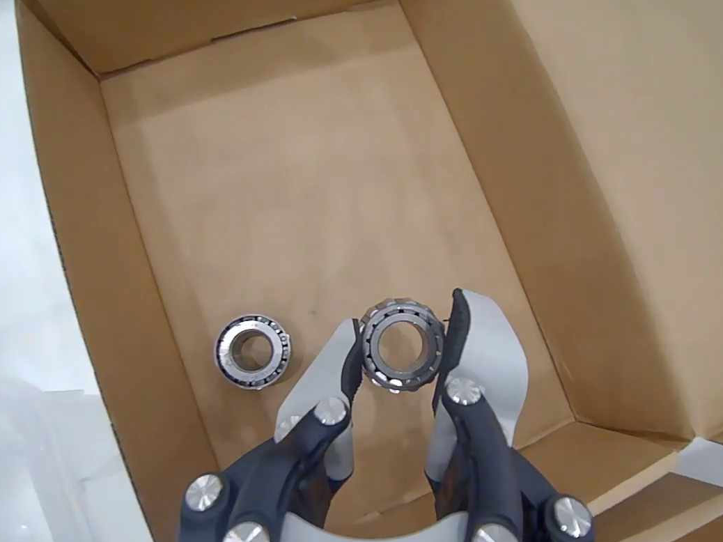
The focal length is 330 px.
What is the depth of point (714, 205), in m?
0.134
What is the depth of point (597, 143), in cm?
14.0
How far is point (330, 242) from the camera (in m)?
0.190
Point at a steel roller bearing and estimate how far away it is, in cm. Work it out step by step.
Pixel: (402, 379)
Edge pixels: (398, 299), (407, 392)
Size in pixels = √((407 - 398)² + (392 - 299)²) = 93 px
Physical size ≈ 3.4 cm
Depth = focal length × physical size / size in pixels = 330 × 3.4 / 93 = 12.1 cm
